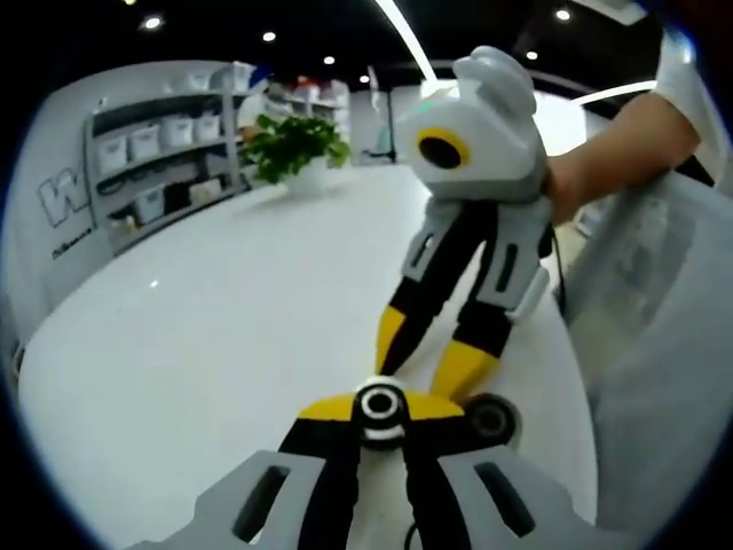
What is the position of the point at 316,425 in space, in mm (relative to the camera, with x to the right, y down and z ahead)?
(-20, 51, 73)

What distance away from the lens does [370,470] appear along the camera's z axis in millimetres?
100

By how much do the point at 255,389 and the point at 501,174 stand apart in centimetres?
19.9

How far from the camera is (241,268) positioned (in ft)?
1.037

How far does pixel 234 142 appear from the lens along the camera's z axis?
1774 millimetres

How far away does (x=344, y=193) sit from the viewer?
0.748 meters

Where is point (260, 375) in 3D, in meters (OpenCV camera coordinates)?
(-0.085, 0.070, 0.157)

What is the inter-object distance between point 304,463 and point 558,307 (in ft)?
0.852

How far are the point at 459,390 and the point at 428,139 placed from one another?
12.3 cm

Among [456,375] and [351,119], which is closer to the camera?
[456,375]

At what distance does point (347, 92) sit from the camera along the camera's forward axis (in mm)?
3690

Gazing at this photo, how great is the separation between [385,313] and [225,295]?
213 millimetres

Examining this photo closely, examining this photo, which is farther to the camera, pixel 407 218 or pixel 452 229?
pixel 407 218

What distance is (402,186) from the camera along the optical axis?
798 millimetres

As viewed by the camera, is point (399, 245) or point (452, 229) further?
point (399, 245)

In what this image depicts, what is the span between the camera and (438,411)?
0.085m

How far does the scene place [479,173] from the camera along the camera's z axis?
10.4 cm

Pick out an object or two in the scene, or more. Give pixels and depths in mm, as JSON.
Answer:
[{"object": "small round silver metal wheel", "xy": [380, 403], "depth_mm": 120}]
